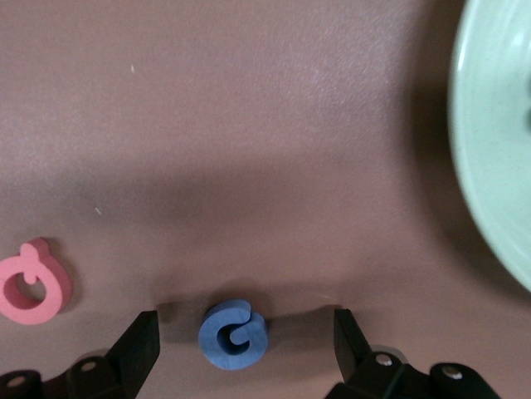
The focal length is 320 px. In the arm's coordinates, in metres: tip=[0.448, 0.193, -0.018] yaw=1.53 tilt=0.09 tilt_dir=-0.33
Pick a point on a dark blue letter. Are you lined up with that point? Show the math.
Dark blue letter: pixel (232, 334)
Spot straight below the gripper: (246, 317)
Gap right in the image ≈ -0.004 m
Gap up in the image ≈ 0.003 m
Image right, in the arm's axes = (cos(yaw), sin(yaw)) = (cos(1.53), sin(1.53)) = (0.041, 0.999)
Image up, in the arm's axes = (-sin(yaw), cos(yaw)) = (-0.999, 0.041)
Move = gap right · image right + gap up · image up = -0.004 · (0.041, 0.999) + 0.003 · (-0.999, 0.041) = (-0.003, -0.004) m
Goal = tip + move = (0.448, 0.193) + (-0.003, -0.004) = (0.445, 0.189) m
Length of the move = √((-0.003)² + (-0.004)²) = 0.005 m
Lined up (within 0.02 m)? 0.005 < 0.02, so yes
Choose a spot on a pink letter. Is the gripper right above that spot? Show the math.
Pink letter: pixel (32, 282)
Spot straight below the gripper: (246, 317)
Gap right in the image ≈ -0.091 m
Gap up in the image ≈ 0.029 m
Image right, in the arm's axes = (cos(yaw), sin(yaw)) = (cos(1.53), sin(1.53)) = (0.041, 0.999)
Image up, in the arm's axes = (-sin(yaw), cos(yaw)) = (-0.999, 0.041)
Move = gap right · image right + gap up · image up = -0.091 · (0.041, 0.999) + 0.029 · (-0.999, 0.041) = (-0.033, -0.090) m
Goal = tip + move = (0.448, 0.193) + (-0.033, -0.090) = (0.415, 0.103) m
Length of the move = √((-0.033)² + (-0.090)²) = 0.096 m
Lined up (within 0.02 m)? 0.096 ≥ 0.02, so no
